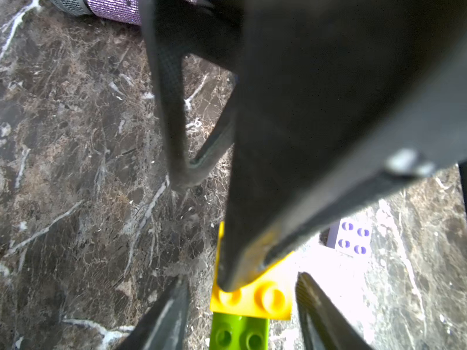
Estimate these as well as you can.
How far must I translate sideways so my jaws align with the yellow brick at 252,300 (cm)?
0.5 centimeters to the right
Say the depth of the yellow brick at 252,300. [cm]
7.5 centimeters
